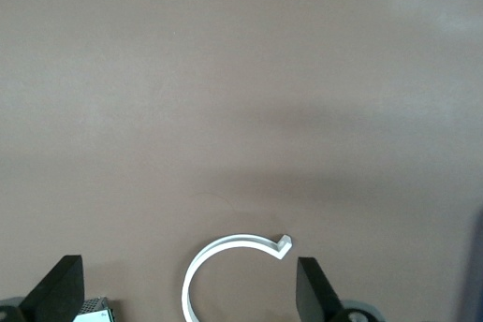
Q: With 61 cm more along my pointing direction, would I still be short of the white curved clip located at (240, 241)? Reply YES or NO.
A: NO.
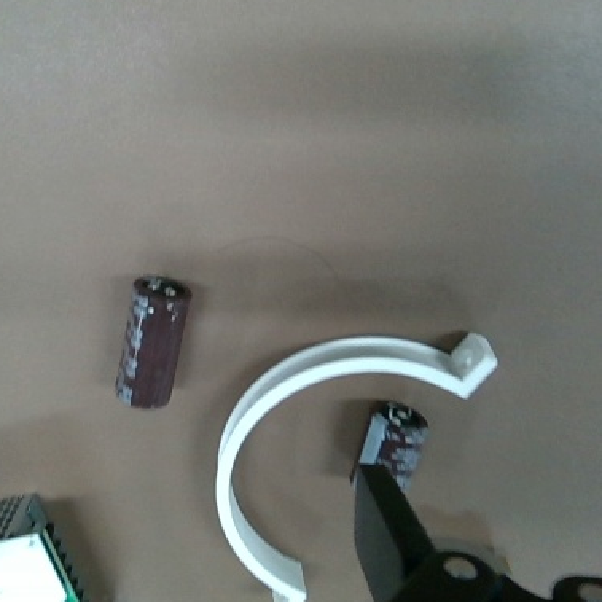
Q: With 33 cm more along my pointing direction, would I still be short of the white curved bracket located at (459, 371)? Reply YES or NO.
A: NO.
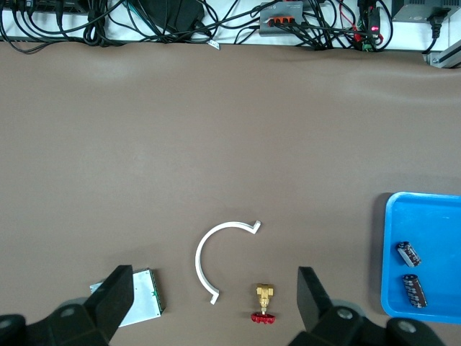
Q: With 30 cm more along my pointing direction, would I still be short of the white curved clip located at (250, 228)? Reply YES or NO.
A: YES.
